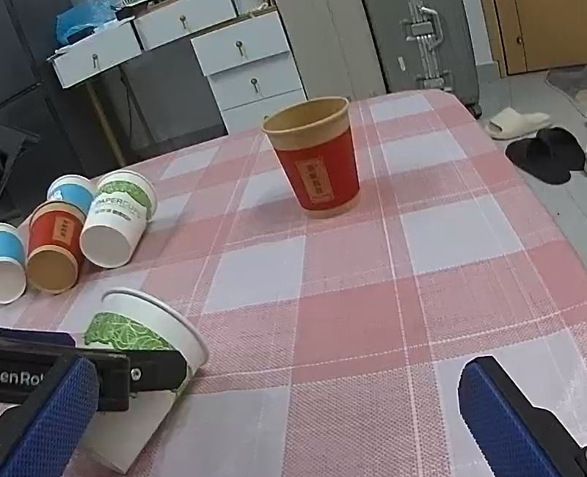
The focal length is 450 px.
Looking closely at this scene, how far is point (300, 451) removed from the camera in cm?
20.0

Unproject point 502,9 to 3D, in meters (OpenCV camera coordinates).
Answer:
(1.047, -1.130, 1.848)

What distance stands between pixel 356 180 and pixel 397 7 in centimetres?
136.1

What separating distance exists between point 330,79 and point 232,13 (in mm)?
454

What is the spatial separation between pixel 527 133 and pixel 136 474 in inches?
63.67

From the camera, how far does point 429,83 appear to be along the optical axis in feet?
5.160

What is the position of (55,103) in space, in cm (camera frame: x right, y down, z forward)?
(-107.9, -61.5, 177.9)

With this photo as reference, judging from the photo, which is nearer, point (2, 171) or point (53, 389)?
point (53, 389)

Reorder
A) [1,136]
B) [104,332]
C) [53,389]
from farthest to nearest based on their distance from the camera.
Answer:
[104,332] > [1,136] > [53,389]

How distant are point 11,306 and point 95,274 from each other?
4.64 inches

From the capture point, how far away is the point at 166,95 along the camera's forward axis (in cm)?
219.8

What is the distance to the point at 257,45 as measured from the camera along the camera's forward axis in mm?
1585

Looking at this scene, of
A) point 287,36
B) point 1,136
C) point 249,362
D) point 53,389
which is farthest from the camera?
point 287,36

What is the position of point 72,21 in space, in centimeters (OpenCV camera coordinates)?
(-102.3, -101.5, 173.9)

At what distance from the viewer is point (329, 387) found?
0.756 ft

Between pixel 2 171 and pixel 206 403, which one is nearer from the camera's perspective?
pixel 2 171

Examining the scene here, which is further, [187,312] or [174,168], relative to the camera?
[174,168]

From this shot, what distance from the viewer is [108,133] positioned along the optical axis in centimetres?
204.8

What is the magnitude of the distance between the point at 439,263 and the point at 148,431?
8.19 inches

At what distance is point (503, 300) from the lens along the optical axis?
24.1 cm

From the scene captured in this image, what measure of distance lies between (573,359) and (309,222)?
24.4cm

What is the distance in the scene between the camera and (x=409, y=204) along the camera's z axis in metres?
0.359

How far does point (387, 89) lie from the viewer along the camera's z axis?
5.419ft
